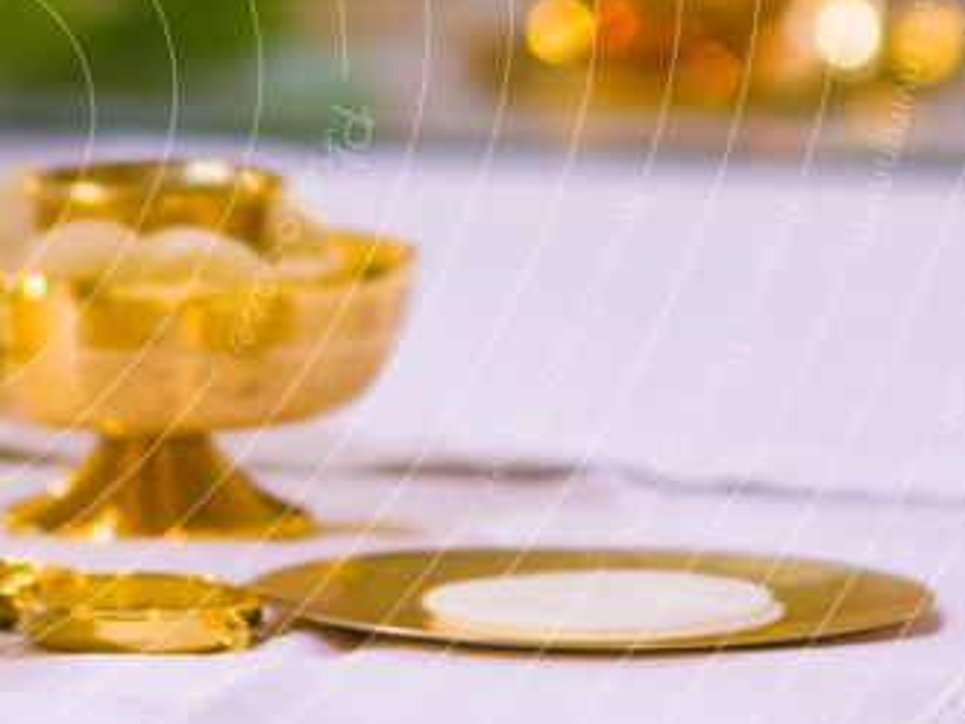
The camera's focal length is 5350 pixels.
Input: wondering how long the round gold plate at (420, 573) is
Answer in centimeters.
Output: 14.5 centimeters
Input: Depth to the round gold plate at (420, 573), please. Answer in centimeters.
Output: 117.1 centimeters
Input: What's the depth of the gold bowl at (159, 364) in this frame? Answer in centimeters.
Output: 121.4 centimeters
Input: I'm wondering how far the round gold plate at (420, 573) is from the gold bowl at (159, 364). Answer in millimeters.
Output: 83 millimeters
